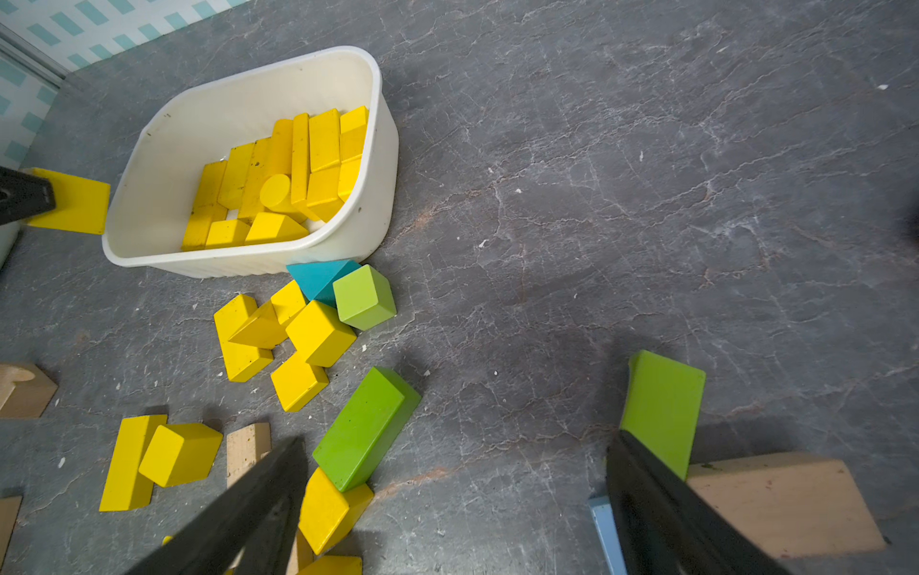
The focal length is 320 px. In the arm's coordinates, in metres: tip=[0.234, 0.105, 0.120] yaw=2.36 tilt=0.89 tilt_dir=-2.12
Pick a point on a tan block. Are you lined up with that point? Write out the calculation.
Tan block: at (785, 502)
Spot straight below the gripper: (504, 442)
Offset right in the image ≈ 0.118 m
Offset up in the image ≈ -0.017 m
Image right, in the arm's axes = (cos(yaw), sin(yaw)) = (cos(2.36), sin(2.36)) = (-0.710, 0.704)
Image up, in the arm's axes = (-sin(yaw), cos(yaw)) = (-0.704, -0.710)
Move = offset right * image right + offset up * image up = 0.118 * (-0.710, 0.704) + (-0.017) * (-0.704, -0.710) = (-0.072, 0.095) m
Target = tip + move = (0.234, 0.105) + (-0.072, 0.095) = (0.162, 0.200) m
Length of the move = sqrt((-0.072)^2 + 0.095^2) = 0.119 m
Lined up (within 0.02 m)? 0.119 >= 0.02, so no
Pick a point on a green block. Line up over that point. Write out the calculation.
Green block: at (664, 408)
Spot straight below the gripper: (504, 442)
Offset right in the image ≈ 0.081 m
Offset up in the image ≈ 0.017 m
Image right, in the arm's axes = (cos(yaw), sin(yaw)) = (cos(2.36), sin(2.36)) = (-0.710, 0.704)
Image up, in the arm's axes = (-sin(yaw), cos(yaw)) = (-0.704, -0.710)
Move = offset right * image right + offset up * image up = 0.081 * (-0.710, 0.704) + 0.017 * (-0.704, -0.710) = (-0.069, 0.045) m
Target = tip + move = (0.234, 0.105) + (-0.069, 0.045) = (0.165, 0.150) m
Length of the move = sqrt((-0.069)^2 + 0.045^2) = 0.082 m
Already lined up (within 0.02 m)? 0.082 >= 0.02, so no
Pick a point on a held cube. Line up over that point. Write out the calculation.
Held cube: at (74, 199)
Spot straight below the gripper: (504, 442)
Offset right in the image ≈ -0.269 m
Offset up in the image ≈ 0.137 m
Image right, in the arm's axes = (cos(yaw), sin(yaw)) = (cos(2.36), sin(2.36)) = (-0.710, 0.704)
Image up, in the arm's axes = (-sin(yaw), cos(yaw)) = (-0.704, -0.710)
Move = offset right * image right + offset up * image up = -0.269 * (-0.710, 0.704) + 0.137 * (-0.704, -0.710) = (0.095, -0.287) m
Target = tip + move = (0.234, 0.105) + (0.095, -0.287) = (0.329, -0.182) m
Length of the move = sqrt(0.095^2 + (-0.287)^2) = 0.302 m
Already lined up (within 0.02 m)? 0.302 >= 0.02, so no
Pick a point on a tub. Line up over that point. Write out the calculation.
Tub: at (248, 80)
Spot straight below the gripper: (504, 442)
Offset right in the image ≈ -0.201 m
Offset up in the image ≈ 0.268 m
Image right, in the arm's axes = (cos(yaw), sin(yaw)) = (cos(2.36), sin(2.36)) = (-0.710, 0.704)
Image up, in the arm's axes = (-sin(yaw), cos(yaw)) = (-0.704, -0.710)
Move = offset right * image right + offset up * image up = -0.201 * (-0.710, 0.704) + 0.268 * (-0.704, -0.710) = (-0.046, -0.332) m
Target = tip + move = (0.234, 0.105) + (-0.046, -0.332) = (0.188, -0.227) m
Length of the move = sqrt((-0.046)^2 + (-0.332)^2) = 0.335 m
Already lined up (within 0.02 m)? 0.335 >= 0.02, so no
